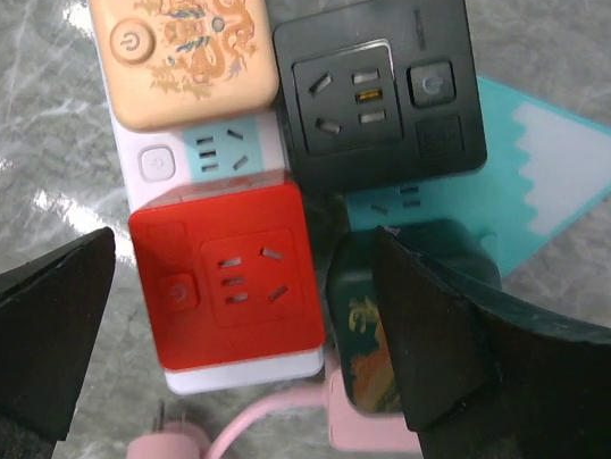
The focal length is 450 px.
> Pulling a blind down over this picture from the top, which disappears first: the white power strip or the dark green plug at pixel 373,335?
The white power strip.
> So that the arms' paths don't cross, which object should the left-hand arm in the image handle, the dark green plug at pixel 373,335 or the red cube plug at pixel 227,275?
The red cube plug.
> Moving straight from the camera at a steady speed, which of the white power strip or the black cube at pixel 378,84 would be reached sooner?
The black cube.
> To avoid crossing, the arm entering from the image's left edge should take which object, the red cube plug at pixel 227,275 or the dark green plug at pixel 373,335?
The red cube plug.
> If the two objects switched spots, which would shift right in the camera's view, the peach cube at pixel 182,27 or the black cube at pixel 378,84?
The peach cube.
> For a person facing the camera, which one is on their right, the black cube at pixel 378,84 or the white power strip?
The white power strip.
